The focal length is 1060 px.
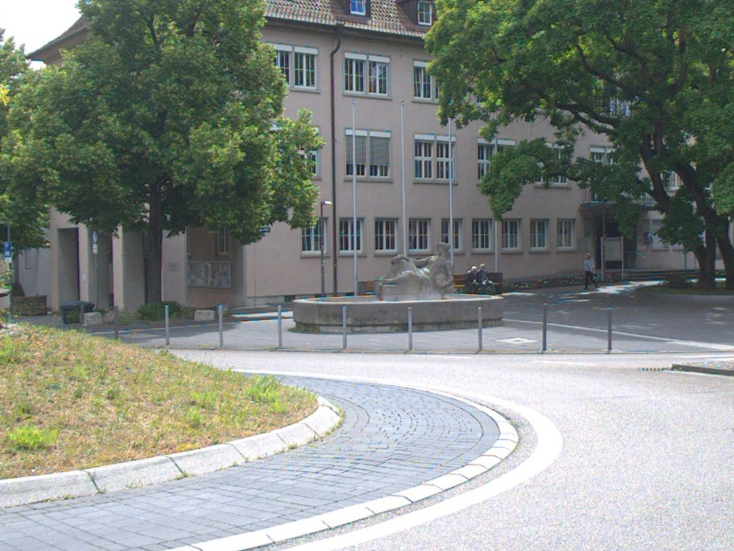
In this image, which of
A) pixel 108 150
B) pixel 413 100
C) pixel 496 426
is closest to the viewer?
pixel 496 426

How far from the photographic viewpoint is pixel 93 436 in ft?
29.3

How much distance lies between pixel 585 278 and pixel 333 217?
13091mm

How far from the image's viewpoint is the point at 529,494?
26.0 feet

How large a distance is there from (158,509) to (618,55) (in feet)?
123

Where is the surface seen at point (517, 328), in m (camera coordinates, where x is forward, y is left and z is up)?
(28.63, -4.10, -1.36)

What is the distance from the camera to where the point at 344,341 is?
2605cm

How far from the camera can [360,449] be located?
9.72m

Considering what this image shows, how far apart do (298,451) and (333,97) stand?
38.6 metres

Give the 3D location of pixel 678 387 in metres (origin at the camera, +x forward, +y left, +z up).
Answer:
(15.70, -4.69, -1.61)

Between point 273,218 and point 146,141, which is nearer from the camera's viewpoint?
point 146,141

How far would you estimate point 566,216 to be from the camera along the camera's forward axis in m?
55.3

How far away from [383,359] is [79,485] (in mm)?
14771

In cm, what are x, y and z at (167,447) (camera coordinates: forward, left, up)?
(903, 165, -137)

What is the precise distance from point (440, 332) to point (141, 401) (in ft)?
59.0

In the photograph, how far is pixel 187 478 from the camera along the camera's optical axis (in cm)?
849

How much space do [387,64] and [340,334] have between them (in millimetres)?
23883

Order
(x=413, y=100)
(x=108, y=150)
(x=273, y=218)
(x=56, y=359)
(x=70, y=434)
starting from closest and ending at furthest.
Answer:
(x=70, y=434)
(x=56, y=359)
(x=108, y=150)
(x=273, y=218)
(x=413, y=100)

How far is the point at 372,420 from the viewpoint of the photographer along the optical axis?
470 inches

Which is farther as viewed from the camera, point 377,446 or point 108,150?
point 108,150

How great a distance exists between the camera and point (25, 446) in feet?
27.6

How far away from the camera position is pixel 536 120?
4478 centimetres

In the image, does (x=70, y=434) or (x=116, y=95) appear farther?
(x=116, y=95)
